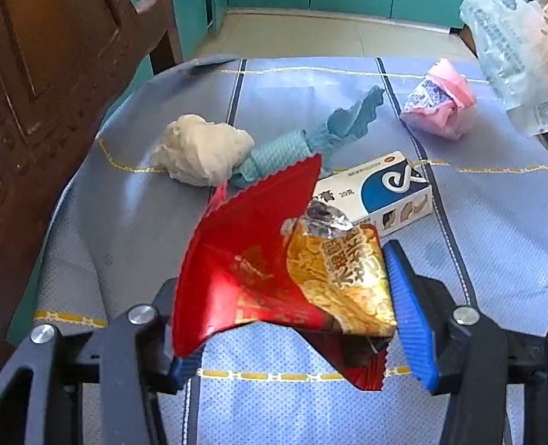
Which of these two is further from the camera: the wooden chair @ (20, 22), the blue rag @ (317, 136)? The blue rag is farther.
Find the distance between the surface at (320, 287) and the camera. It's 9.7cm away.
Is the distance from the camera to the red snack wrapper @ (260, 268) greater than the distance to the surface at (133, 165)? No
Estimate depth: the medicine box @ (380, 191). Its depth is about 22.0cm.
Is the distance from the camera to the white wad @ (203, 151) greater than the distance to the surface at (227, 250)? Yes
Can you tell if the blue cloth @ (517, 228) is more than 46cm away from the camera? No
